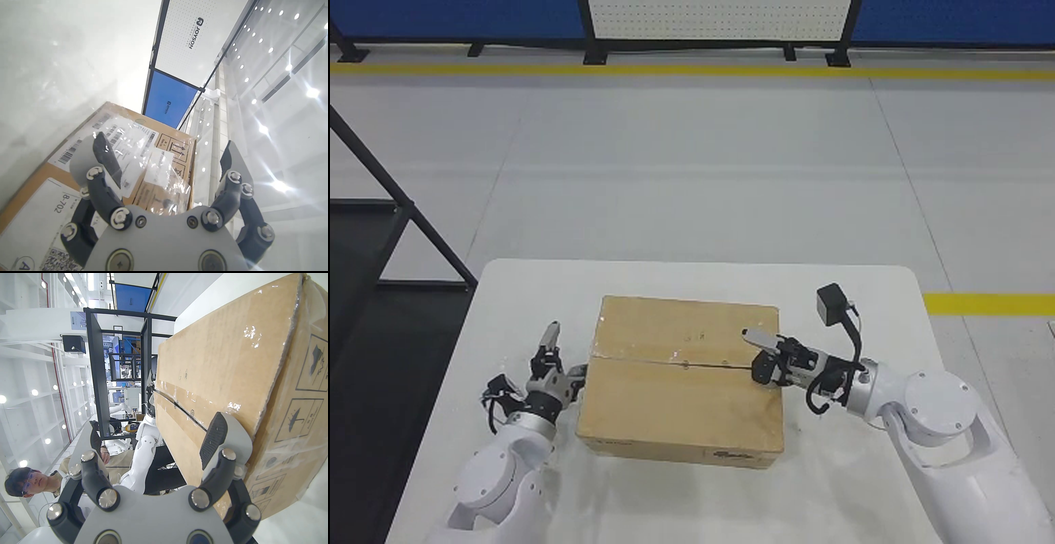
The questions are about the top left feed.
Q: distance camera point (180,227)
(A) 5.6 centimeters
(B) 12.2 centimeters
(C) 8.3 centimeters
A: (A) 5.6 centimeters
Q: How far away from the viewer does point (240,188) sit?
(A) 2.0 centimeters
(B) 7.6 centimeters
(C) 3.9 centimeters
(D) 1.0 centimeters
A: (B) 7.6 centimeters
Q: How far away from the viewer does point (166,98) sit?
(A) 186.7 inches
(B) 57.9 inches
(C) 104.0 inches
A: (C) 104.0 inches
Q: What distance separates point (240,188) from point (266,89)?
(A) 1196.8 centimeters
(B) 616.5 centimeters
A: (B) 616.5 centimeters
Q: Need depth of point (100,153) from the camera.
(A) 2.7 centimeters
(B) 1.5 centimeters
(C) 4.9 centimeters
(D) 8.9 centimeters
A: (D) 8.9 centimeters
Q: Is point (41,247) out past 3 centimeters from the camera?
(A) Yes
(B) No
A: (A) Yes
